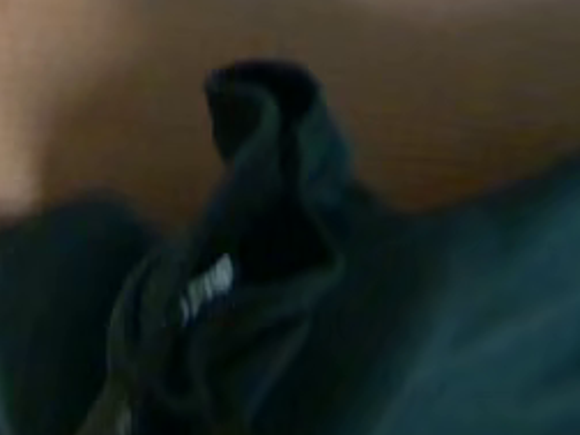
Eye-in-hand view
The surface at (472, 169) has a depth from the camera of 36.8 centimeters.
The scene depth at the surface at (111, 77) is 33.9 centimeters.
Judging by eye, the surface at (463, 100) is 36.9 centimeters from the camera.
Measured from the camera, the surface at (472, 141) is 36.9 centimeters away.
The surface at (226, 40) has a depth from the camera of 34.9 centimeters.
The estimated depth of the surface at (113, 132) from the camera is 33.8 centimeters.
From the viewpoint of this photo, the surface at (491, 429) is 34.7 centimeters away.
